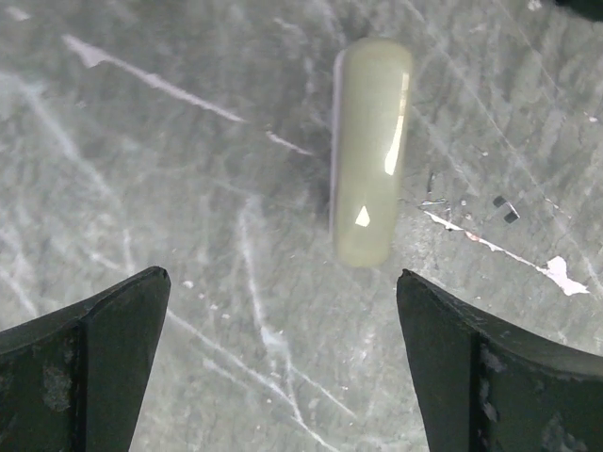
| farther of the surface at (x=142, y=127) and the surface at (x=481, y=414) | the surface at (x=142, y=127) |
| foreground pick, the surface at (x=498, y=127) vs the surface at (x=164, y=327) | the surface at (x=498, y=127) |
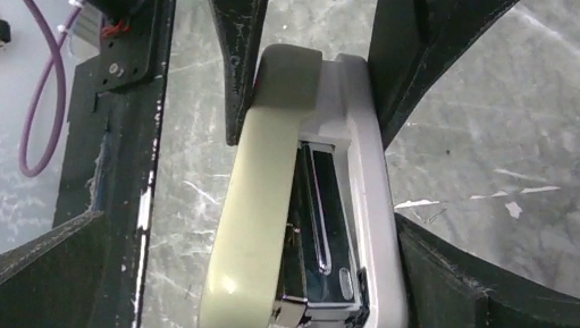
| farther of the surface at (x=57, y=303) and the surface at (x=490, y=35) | the surface at (x=490, y=35) |
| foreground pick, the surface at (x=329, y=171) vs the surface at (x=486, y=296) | the surface at (x=486, y=296) |
